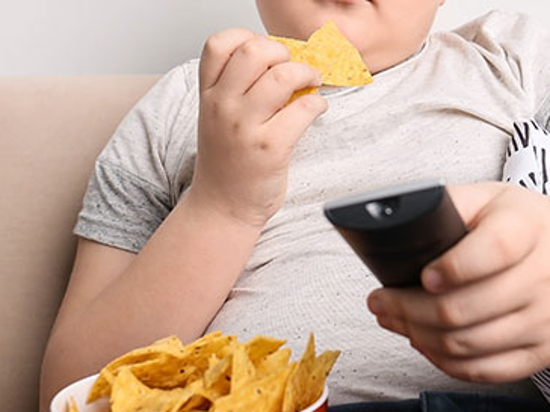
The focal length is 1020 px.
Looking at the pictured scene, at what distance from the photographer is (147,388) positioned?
2.16 feet

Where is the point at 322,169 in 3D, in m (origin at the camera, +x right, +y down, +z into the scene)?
(0.05, -0.03, 0.96)

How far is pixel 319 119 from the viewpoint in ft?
3.27

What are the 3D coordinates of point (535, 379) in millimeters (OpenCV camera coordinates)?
(180, 119, 701)

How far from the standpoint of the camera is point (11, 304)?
115 cm

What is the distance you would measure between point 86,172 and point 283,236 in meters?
0.33

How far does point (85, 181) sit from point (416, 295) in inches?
27.4

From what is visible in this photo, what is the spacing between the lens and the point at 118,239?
1.00 m

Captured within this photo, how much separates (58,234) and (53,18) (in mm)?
460

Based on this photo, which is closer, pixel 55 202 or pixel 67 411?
pixel 67 411

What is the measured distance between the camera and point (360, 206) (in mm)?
449

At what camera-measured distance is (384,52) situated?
3.36ft

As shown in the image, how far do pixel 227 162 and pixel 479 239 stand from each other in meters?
0.32

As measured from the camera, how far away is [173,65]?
150 cm

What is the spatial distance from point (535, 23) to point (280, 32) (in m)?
0.29

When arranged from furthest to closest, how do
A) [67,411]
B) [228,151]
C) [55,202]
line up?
[55,202], [228,151], [67,411]

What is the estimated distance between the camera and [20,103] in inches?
48.0

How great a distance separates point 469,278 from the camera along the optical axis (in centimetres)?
52

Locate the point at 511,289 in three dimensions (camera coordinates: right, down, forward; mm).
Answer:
(125, 44, 538)

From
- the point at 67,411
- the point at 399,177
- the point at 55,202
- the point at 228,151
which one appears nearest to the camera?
the point at 67,411

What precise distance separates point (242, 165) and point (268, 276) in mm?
160

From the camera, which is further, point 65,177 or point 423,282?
point 65,177

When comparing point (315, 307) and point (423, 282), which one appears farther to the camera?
point (315, 307)
